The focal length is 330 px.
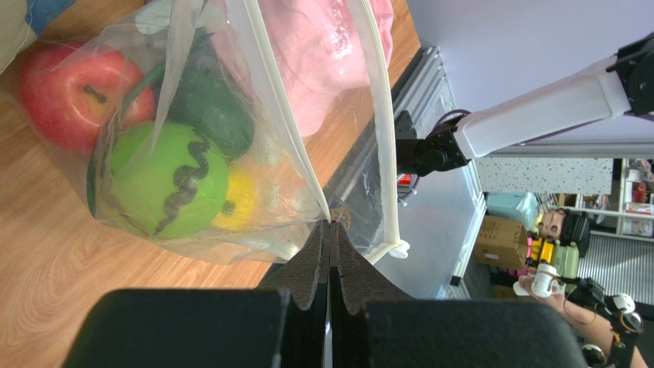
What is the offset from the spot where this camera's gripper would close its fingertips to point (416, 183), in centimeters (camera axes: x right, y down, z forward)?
(17.9, -2.6, 54.7)

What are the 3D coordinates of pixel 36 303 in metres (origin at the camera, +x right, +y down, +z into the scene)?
(-0.228, 0.089, 0.253)

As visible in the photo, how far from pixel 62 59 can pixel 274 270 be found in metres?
0.309

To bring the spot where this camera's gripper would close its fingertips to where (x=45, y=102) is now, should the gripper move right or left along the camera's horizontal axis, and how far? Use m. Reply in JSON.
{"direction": "left", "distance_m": 0.176}

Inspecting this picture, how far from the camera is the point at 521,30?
2.093 ft

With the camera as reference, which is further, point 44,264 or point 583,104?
point 583,104

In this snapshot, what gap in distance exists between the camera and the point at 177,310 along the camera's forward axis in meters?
0.032

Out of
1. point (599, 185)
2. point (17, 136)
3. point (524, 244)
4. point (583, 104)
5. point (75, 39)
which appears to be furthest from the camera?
point (524, 244)

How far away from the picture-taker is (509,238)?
10.955 feet

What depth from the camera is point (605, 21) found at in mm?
565

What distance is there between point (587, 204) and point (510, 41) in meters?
4.249

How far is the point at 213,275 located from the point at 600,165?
8.930 feet

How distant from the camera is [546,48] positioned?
0.639 m

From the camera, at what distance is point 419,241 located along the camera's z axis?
74.0cm

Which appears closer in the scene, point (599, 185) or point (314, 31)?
point (314, 31)

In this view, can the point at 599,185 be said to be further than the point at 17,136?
Yes

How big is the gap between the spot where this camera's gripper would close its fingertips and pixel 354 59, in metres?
0.214

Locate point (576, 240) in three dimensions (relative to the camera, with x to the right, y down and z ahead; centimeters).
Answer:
(281.9, 61.9, 378.7)

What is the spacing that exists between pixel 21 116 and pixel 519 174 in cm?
293.9

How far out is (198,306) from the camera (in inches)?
1.28

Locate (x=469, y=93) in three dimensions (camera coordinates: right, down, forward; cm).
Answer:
(33.4, -22.6, 79.8)

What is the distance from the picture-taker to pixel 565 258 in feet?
12.241

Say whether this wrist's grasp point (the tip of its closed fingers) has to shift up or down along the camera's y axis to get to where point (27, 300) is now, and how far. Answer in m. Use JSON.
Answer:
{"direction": "down", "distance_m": 0.067}

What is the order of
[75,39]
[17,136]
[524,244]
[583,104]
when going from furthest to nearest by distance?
1. [524,244]
2. [583,104]
3. [75,39]
4. [17,136]

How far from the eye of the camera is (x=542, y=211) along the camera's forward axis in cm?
389.9

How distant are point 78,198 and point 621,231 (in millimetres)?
5002

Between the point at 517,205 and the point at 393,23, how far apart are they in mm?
3218
